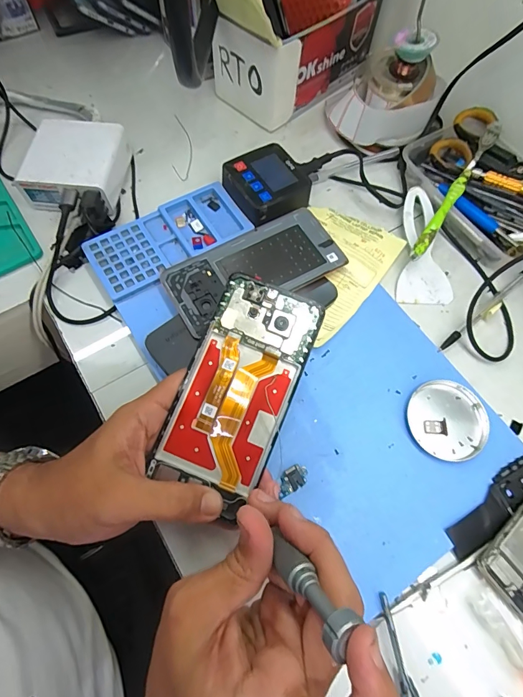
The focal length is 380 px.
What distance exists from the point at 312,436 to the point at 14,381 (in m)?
0.350

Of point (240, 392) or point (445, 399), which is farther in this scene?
point (445, 399)

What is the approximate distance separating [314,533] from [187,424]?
0.376 feet

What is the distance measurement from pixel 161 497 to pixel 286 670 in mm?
105

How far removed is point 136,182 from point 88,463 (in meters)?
0.312

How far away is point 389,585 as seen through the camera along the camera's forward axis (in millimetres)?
268

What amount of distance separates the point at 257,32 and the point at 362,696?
49.0cm

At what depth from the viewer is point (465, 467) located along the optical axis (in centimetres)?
30.1

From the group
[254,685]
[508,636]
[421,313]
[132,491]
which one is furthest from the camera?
[421,313]

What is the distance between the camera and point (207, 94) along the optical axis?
0.485 meters

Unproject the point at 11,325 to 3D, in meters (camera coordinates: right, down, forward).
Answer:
(-0.238, -0.022, 0.366)

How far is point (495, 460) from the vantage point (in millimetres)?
305

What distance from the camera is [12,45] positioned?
523 millimetres

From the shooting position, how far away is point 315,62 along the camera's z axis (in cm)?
42.7

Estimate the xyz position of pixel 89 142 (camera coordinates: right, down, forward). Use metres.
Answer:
(-0.174, -0.209, 0.389)

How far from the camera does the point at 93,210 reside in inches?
14.31

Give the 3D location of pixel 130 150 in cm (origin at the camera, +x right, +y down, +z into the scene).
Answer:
(-14.1, -21.3, 41.4)

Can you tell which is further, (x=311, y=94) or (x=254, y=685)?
(x=311, y=94)

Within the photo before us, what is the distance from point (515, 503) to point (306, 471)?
0.162 metres

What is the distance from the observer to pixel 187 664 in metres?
0.175

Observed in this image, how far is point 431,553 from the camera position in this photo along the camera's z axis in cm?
27.7

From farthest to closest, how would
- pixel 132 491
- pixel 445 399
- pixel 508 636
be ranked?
1. pixel 445 399
2. pixel 508 636
3. pixel 132 491

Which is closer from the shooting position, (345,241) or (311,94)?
(345,241)
